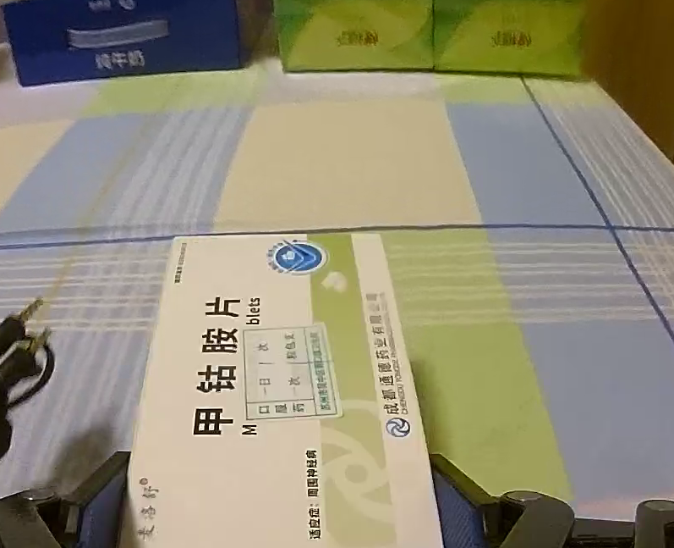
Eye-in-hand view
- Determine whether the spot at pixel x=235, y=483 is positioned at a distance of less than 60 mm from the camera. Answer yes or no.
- no
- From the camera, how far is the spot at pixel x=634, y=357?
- Roughly 255 mm from the viewpoint.
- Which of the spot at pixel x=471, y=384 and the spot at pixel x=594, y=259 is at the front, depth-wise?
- That's the spot at pixel x=471, y=384.
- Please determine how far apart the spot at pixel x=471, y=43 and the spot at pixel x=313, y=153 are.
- Close to 201 mm.
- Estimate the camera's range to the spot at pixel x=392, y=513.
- It's about 118 mm away.
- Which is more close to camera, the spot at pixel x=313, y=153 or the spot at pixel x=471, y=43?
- The spot at pixel x=313, y=153.
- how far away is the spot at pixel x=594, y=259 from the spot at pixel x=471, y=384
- The distance is about 118 mm.
